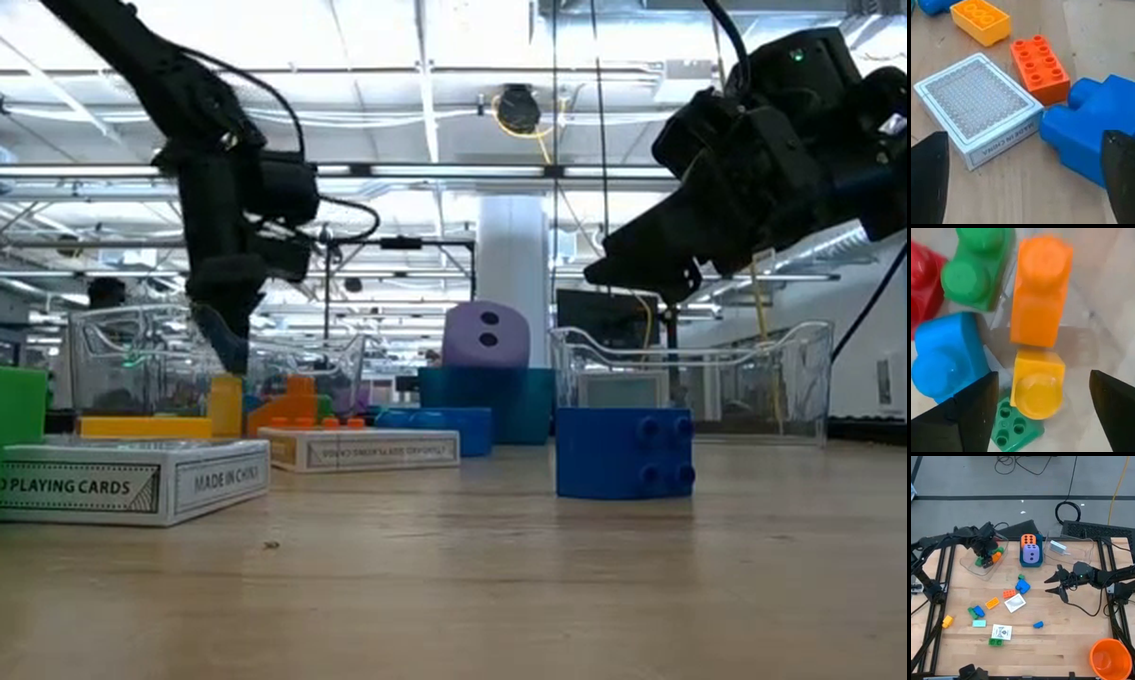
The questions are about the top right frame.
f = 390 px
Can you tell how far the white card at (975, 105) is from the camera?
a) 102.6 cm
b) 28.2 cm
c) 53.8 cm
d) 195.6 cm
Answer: b
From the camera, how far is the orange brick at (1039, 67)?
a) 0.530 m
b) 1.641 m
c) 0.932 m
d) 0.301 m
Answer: d
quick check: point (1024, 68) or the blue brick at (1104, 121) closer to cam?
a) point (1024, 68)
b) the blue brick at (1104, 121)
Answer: b
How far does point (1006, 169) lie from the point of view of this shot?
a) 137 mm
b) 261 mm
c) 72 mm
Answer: b
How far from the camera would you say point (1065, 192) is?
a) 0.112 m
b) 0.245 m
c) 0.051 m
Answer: b
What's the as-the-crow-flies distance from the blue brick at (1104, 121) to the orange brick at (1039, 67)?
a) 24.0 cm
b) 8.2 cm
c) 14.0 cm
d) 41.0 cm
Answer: b
